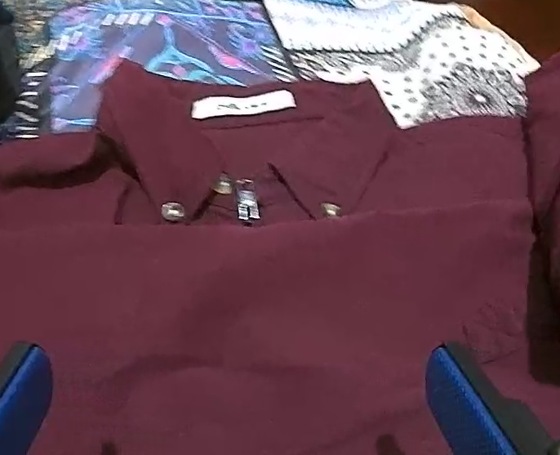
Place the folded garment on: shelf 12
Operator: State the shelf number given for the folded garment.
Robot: The folded garment goes on shelf 12.
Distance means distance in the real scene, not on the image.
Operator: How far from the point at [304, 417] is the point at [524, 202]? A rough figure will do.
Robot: Straight line: 18 cm.
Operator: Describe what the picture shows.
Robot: A maroon garment with a collar, buttons and a white label is spread over colorful patterned fabrics, with the tips of a gripper at the lower left and right edges.
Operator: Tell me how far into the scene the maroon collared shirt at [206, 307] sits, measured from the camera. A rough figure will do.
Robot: Depth: 23 cm.
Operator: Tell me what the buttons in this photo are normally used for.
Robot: Fastening clothing
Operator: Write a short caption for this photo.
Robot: A dark red collared garment lies on patterned fabric between two blue-and-black gripper fingers.
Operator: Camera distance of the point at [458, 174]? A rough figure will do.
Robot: Close to 29 cm.
